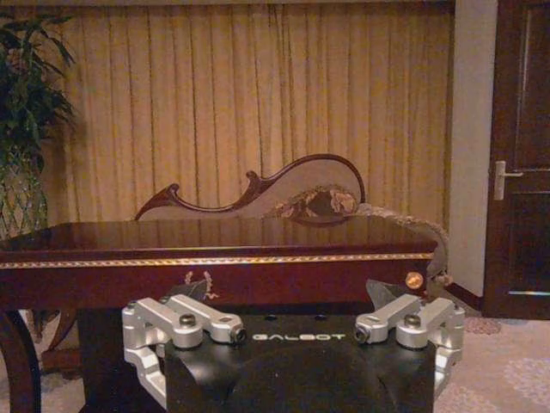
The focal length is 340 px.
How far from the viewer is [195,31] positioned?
2.792 meters

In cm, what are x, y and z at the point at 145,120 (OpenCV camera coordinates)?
(-107.2, -76.0, 286.2)

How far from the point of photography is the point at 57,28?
9.038 ft

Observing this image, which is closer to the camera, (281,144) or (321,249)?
(321,249)

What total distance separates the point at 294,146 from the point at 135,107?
4.583 feet

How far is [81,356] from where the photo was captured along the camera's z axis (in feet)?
4.251

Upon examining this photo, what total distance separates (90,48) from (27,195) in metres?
1.352

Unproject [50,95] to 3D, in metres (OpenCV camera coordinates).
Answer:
(-1.485, -0.760, 2.239)

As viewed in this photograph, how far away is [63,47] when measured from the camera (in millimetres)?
2325

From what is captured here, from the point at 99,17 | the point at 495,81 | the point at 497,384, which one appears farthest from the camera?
the point at 99,17

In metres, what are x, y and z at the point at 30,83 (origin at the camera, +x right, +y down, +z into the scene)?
(-1.553, -0.813, 2.149)

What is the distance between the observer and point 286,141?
2901 mm

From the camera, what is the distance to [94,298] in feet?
2.753

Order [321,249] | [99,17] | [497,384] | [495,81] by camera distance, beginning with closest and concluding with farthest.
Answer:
[321,249] < [497,384] < [495,81] < [99,17]

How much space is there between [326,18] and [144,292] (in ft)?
9.206

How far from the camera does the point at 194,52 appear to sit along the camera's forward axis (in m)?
2.808

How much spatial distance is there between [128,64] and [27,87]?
2.965ft

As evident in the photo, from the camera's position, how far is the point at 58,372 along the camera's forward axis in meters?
1.638

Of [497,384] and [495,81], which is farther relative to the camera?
[495,81]

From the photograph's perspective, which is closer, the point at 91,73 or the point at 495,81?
the point at 495,81

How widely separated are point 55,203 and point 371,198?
2788 mm

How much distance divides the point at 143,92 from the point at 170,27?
23.09 inches

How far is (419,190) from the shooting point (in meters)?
3.002
